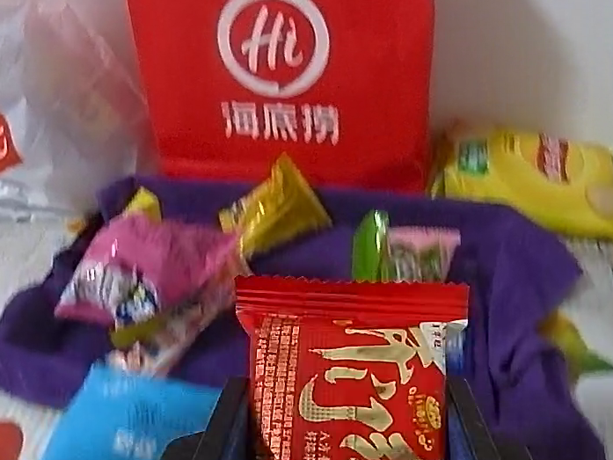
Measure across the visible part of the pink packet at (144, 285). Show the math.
Physical span ≈ 6.3 cm
Edge pixels: (137, 324), (158, 220)
Span in the image = sqrt((158 - 137)^2 + (324 - 220)^2) = 106 px
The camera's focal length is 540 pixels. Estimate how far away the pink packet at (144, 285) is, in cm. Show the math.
Distance from the camera = focal length * physical span / span in the image = 540 * 6.3 / 106 = 32.1 cm
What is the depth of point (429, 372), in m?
0.110
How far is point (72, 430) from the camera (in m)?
0.226
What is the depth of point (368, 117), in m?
0.383
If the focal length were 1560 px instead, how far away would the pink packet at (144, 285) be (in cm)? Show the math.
Distance from the camera = focal length * physical span / span in the image = 1560 * 6.3 / 106 = 92.7 cm
